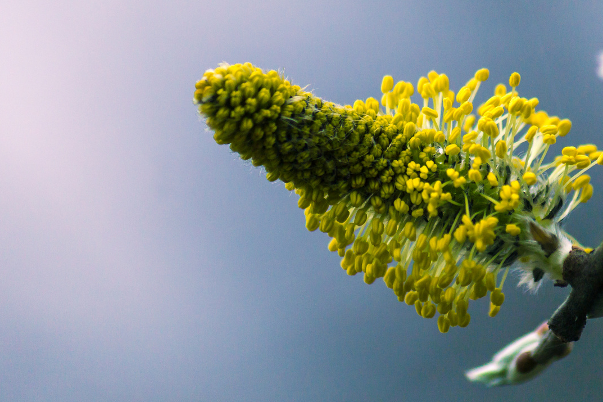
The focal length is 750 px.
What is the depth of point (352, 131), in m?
0.05
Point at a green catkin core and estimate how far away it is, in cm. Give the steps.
Location: (412, 180)
Edge pixels: (197, 103), (587, 249)
Size in pixels = √((587 - 197)² + (249 - 103)²) = 416 px
True size ≈ 3.2 cm
Depth = focal length · true size / size in pixels = 750 · 3.2 / 416 = 5.8 cm
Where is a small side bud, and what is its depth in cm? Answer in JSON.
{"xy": [516, 361], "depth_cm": 6.7}
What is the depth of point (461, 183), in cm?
5.5
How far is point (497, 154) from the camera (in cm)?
5.8
